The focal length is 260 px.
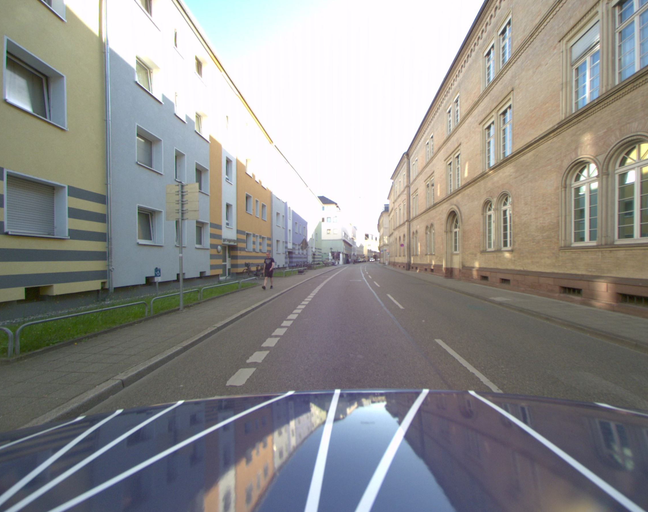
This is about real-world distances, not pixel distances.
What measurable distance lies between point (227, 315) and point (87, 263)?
4.08 meters

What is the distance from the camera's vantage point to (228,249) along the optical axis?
55.9 ft

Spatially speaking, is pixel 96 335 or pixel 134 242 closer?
pixel 96 335

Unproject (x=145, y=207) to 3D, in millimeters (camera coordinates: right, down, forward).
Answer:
(-6334, -1719, 9734)

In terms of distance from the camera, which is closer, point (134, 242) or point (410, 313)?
point (410, 313)

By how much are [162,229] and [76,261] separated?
3.45 meters

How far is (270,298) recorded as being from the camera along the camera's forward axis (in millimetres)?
10515

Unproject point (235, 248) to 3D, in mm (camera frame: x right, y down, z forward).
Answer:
(-5660, -460, 17227)

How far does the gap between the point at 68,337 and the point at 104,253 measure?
3855 mm

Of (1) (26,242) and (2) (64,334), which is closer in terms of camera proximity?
(2) (64,334)

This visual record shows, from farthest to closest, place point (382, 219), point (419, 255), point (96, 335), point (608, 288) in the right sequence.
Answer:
point (382, 219), point (419, 255), point (608, 288), point (96, 335)

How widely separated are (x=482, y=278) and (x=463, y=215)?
14.6ft

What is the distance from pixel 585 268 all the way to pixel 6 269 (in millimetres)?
14605

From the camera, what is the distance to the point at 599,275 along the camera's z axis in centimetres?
695

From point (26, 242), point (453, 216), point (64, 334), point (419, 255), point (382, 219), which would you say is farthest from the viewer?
point (382, 219)

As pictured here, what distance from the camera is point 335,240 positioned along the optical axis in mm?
66246

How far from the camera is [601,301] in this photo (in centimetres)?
684

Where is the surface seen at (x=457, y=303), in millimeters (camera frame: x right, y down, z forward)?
(5072, 1773, 9540)

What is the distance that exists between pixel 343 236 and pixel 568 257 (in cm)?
6050

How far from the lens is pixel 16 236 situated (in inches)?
248

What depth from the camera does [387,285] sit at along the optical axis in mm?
14876

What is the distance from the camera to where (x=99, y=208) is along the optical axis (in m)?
8.03

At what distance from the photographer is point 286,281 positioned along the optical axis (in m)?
17.2
